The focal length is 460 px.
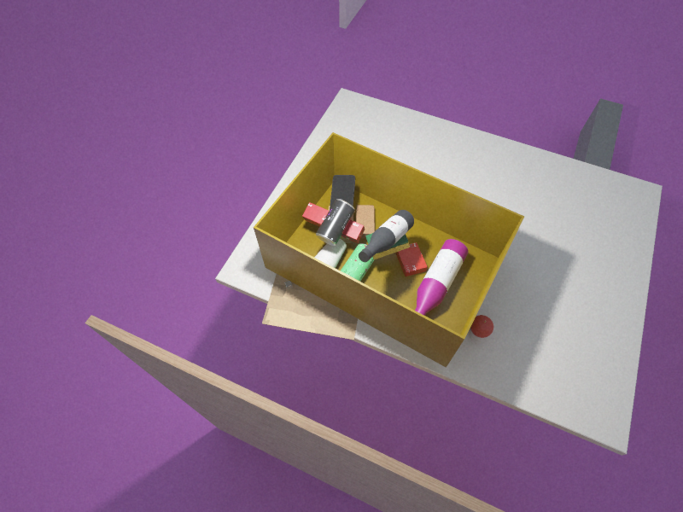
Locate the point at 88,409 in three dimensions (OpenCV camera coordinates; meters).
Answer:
(-1.087, 0.658, 1.997)

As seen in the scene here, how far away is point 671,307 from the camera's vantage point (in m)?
2.228

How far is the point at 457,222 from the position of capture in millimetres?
1399

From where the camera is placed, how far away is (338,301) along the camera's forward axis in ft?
4.282

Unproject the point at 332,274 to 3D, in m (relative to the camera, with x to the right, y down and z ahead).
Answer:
(-0.023, 0.047, 1.182)

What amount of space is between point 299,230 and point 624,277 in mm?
996

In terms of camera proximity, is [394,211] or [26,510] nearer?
[394,211]

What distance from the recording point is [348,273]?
4.342ft

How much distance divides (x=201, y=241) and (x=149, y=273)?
0.295m

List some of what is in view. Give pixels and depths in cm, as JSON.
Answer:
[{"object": "bottle", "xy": [388, 235], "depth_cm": 119.8}, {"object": "box", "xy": [365, 218], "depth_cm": 146.5}]

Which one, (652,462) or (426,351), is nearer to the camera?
(426,351)

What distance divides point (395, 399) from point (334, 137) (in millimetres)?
1183

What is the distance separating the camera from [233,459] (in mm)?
1895

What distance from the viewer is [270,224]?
1.293 meters

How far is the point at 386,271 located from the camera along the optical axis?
55.15 inches

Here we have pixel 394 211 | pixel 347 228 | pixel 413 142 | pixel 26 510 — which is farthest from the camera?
pixel 26 510

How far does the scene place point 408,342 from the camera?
4.139ft

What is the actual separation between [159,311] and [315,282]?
124.7 centimetres
